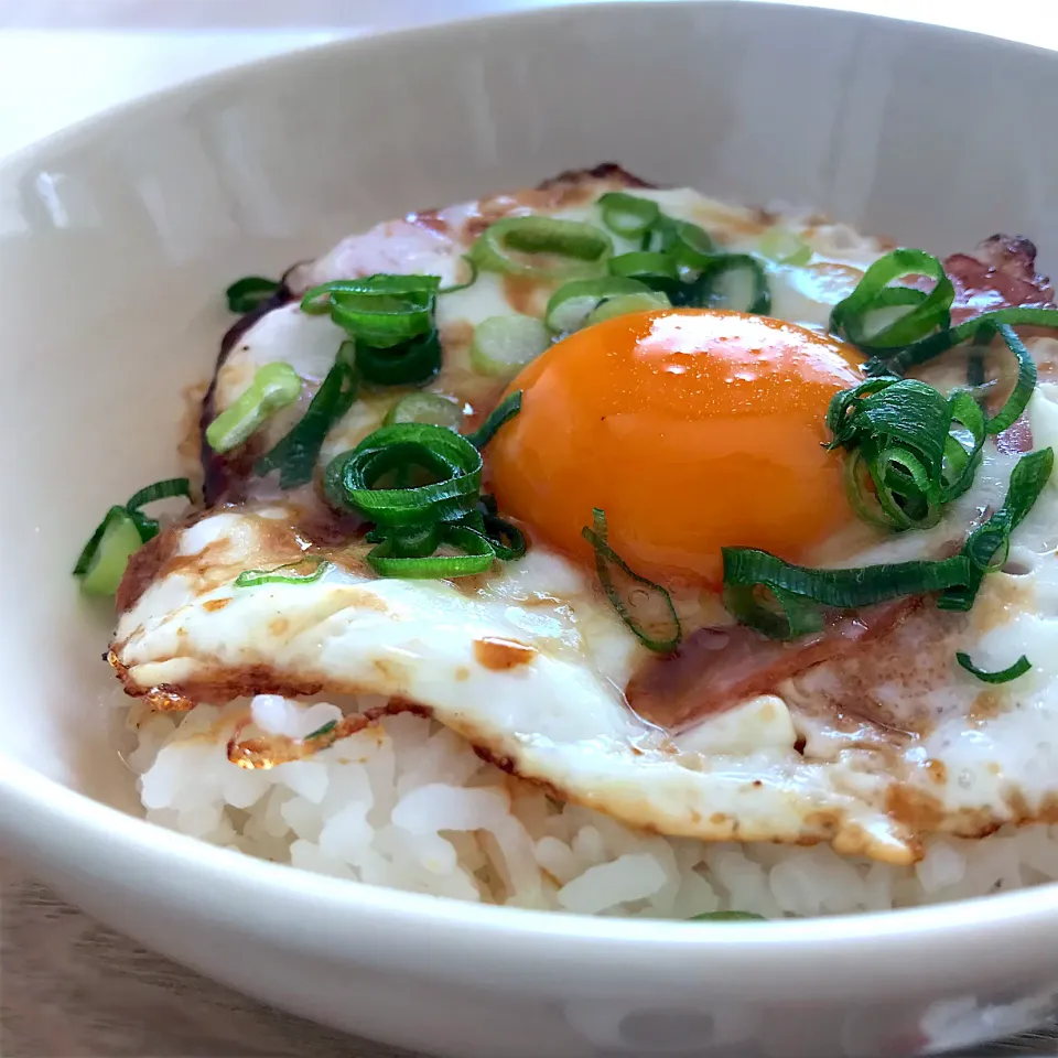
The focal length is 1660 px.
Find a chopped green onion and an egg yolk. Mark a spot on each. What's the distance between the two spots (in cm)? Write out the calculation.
Chopped green onion: at (822, 587), depth: about 16.8 cm
Egg yolk: at (679, 441), depth: about 17.6 cm
Offset across the image: about 2.0 cm
Depth offset = 17.6 - 16.8 = 0.8 cm
Total distance = sqrt(offset across the image^2 + depth offset^2) = sqrt(2.0^2 + 0.8^2) = 2.2 cm
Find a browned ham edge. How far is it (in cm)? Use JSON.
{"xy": [746, 665], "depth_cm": 16.7}
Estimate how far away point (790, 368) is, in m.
0.181
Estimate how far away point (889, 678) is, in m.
0.165
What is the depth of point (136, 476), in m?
0.215
